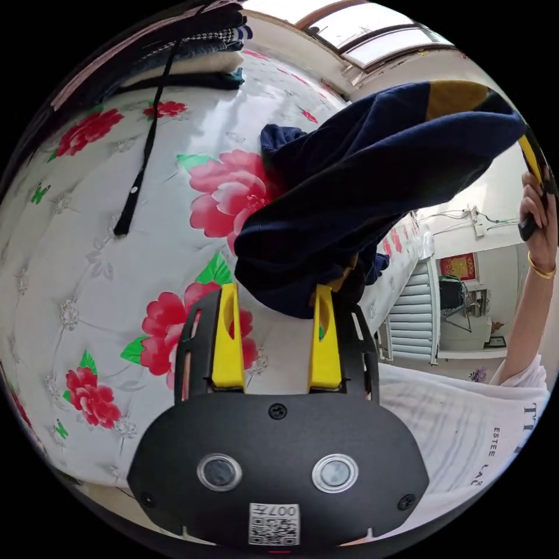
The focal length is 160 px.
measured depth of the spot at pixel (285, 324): 27 centimeters
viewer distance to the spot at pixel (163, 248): 19 centimeters
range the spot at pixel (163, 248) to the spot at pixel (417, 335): 281 centimeters
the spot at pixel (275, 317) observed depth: 26 centimeters
